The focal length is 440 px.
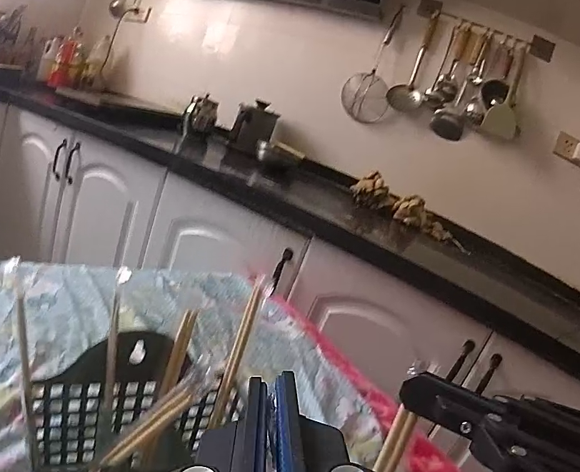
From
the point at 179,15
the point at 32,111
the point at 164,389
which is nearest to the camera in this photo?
the point at 164,389

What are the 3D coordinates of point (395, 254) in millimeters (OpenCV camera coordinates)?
(187, 30, 768)

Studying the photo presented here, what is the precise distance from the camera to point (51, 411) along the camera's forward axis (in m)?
0.269

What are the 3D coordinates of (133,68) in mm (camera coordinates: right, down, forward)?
(-662, -743, 1734)

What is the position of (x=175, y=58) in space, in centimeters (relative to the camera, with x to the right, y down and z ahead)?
(-44.8, -72.7, 163.9)

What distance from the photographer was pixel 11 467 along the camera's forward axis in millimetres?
278

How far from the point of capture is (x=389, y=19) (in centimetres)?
127.5

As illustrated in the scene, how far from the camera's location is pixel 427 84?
1248mm

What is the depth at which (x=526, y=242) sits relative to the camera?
1166mm

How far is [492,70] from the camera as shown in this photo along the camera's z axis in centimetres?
114.8

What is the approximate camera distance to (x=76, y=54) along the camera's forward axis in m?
1.599

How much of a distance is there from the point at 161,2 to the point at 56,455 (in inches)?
73.12

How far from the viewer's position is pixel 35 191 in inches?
49.20

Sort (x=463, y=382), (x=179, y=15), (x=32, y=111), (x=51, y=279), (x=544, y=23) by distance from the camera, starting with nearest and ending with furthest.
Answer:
(x=51, y=279) < (x=463, y=382) < (x=544, y=23) < (x=32, y=111) < (x=179, y=15)

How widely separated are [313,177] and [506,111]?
0.602 meters

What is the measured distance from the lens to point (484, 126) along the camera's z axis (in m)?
1.128

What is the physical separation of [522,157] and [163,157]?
3.224 ft

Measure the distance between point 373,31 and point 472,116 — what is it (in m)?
0.420

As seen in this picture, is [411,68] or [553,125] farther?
[411,68]

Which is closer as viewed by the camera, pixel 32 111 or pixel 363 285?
pixel 363 285

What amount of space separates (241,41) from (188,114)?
41.9 cm

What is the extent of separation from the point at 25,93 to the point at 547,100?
5.476 feet

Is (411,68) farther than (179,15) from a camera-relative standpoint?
No
